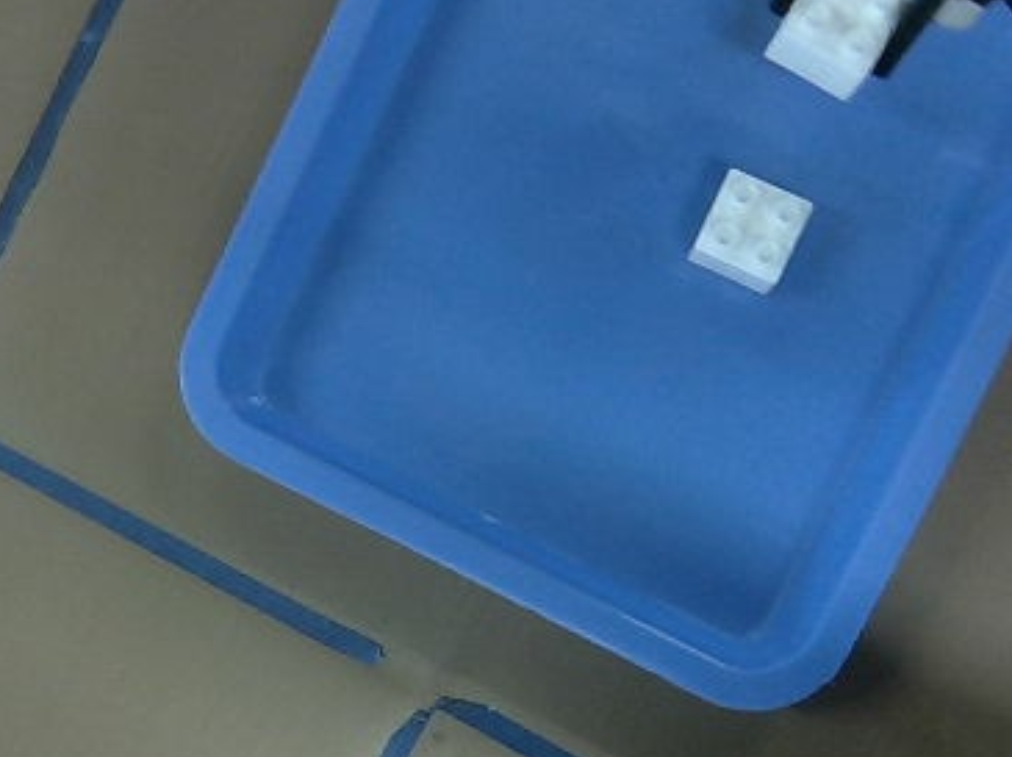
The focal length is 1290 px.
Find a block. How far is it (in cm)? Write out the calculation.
Pixel: (755, 220)
Opposite edges: (730, 276), (772, 186)
Span in the image = sqrt((772 - 730)^2 + (276 - 186)^2) = 99 px
Real span: about 3.5 cm
Depth = focal length * real span / span in the image = 1290 * 3.5 / 99 = 45.6 cm
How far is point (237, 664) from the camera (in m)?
0.513
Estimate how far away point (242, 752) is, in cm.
51.3
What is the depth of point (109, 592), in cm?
51.9
